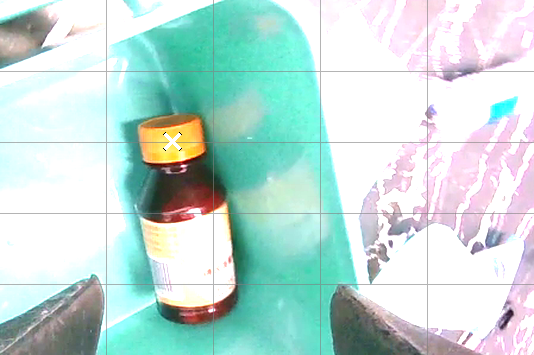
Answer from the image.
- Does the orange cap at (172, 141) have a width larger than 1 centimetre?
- yep
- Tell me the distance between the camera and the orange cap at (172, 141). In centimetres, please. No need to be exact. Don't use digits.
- twenty-one centimetres
